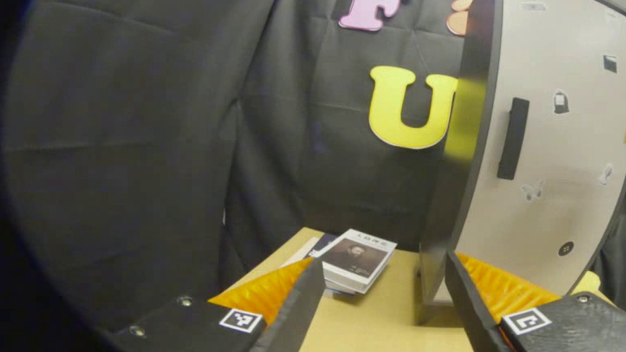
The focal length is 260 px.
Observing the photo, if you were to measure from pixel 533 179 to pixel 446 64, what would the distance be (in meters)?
0.685

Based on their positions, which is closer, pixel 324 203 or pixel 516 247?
pixel 516 247

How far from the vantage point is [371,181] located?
3.053ft

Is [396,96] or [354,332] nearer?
[354,332]

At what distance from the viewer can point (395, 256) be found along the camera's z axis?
88.5 centimetres

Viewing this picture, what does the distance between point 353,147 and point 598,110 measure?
779 millimetres

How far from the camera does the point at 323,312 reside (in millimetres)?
595

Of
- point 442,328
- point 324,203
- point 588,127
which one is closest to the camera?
point 588,127

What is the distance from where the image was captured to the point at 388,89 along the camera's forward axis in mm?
856

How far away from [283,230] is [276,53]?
814 millimetres

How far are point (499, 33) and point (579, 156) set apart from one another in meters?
0.310

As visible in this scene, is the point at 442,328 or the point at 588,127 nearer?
the point at 588,127

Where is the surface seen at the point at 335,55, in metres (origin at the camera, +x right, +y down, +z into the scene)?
(0.065, -0.523, 0.899)

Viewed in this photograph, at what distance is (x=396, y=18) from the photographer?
0.823 metres

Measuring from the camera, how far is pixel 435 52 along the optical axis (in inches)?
31.37

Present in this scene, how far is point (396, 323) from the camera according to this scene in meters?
0.550

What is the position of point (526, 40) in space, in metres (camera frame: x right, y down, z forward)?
(0.355, -0.261, 0.269)

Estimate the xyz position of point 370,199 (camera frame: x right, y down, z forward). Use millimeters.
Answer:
(209, 104, 948)

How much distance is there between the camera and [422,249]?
71.0 cm

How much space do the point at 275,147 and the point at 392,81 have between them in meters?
0.527

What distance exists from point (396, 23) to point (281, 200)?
3.084 ft

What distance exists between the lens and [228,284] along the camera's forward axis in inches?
42.52

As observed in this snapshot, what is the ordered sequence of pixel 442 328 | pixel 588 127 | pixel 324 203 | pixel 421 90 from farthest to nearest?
pixel 324 203 → pixel 421 90 → pixel 442 328 → pixel 588 127
